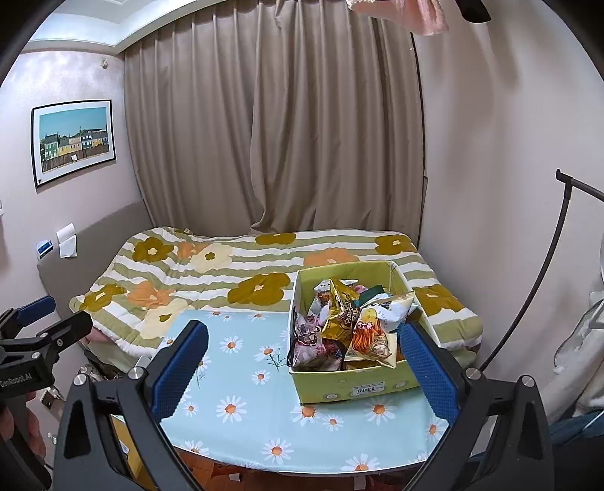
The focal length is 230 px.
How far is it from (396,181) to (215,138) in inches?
50.26

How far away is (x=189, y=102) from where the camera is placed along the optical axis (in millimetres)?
1278

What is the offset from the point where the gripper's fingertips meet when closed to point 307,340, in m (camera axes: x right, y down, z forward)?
(0.009, 0.093, 0.223)

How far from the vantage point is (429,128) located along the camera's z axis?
111.4 cm

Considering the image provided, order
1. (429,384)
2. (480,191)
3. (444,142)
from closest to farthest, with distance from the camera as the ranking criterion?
1. (429,384)
2. (480,191)
3. (444,142)

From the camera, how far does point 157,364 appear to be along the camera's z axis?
0.07m

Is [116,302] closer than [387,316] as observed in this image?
No

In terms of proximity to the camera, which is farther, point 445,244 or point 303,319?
point 445,244

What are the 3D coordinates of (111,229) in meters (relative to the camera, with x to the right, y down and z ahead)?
(-1.285, -0.192, 1.176)

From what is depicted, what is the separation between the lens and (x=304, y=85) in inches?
47.03

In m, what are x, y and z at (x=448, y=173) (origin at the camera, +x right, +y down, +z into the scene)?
(0.793, -0.453, 1.015)

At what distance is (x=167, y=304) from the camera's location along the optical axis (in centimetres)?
92.6

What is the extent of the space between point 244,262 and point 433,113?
4.621 feet

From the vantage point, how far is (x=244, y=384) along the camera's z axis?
41.6 cm

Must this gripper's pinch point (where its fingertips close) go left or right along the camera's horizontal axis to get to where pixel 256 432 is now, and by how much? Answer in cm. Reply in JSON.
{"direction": "left", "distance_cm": 8.2}

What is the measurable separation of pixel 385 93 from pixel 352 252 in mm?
1087

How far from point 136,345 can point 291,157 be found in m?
1.37

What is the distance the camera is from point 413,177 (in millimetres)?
1347

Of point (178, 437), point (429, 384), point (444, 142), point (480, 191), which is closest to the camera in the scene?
point (429, 384)

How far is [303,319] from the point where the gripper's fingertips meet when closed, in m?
0.26

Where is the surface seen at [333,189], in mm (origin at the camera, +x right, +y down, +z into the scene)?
(220, -470, 1533)

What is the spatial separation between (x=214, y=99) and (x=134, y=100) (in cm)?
79.3

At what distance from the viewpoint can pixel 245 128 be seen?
4.443 ft

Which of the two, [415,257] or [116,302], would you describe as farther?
[415,257]

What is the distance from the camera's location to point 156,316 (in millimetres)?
847

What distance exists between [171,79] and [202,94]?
1.170 ft

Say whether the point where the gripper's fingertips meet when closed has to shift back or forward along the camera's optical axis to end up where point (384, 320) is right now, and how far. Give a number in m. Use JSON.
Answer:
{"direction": "forward", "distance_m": 0.191}
